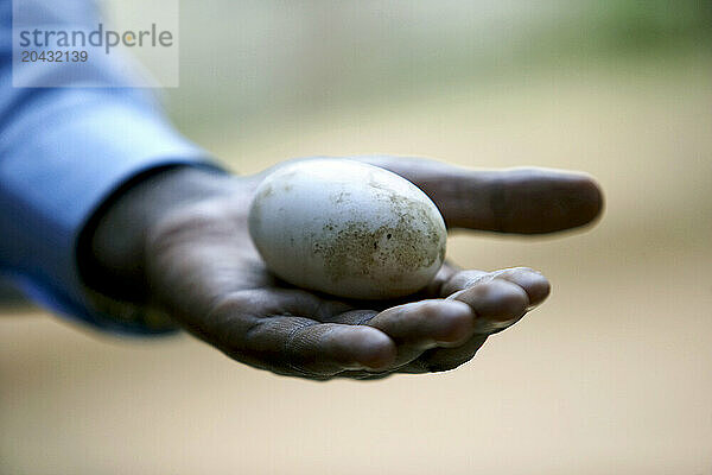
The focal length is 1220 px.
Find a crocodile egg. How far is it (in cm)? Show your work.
Position in the image: (348, 228)
Edge pixels: (250, 209), (443, 252)
Apparent span = √((443 - 250)² + (252 - 209)²) = 198 px
Actual span ≈ 7.3 cm
Distance = focal length × actual span / apparent span = 1220 × 7.3 / 198 = 45.0 cm
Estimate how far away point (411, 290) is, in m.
0.456
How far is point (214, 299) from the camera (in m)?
0.455
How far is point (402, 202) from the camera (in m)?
0.454
